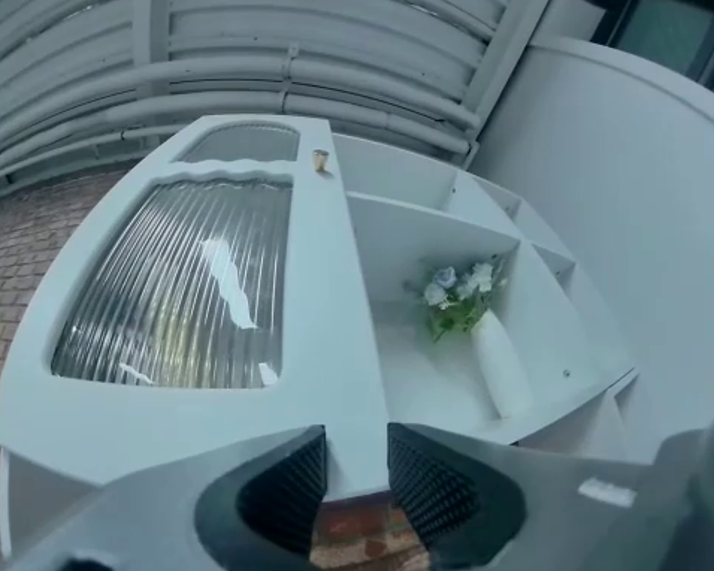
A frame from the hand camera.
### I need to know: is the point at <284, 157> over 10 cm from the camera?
Yes

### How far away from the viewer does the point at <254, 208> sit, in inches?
7.8 in

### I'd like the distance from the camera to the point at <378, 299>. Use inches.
20.2 in

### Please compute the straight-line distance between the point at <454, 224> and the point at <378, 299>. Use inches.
9.0 in

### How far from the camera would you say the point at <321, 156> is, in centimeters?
27.0 cm

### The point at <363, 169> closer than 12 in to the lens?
No

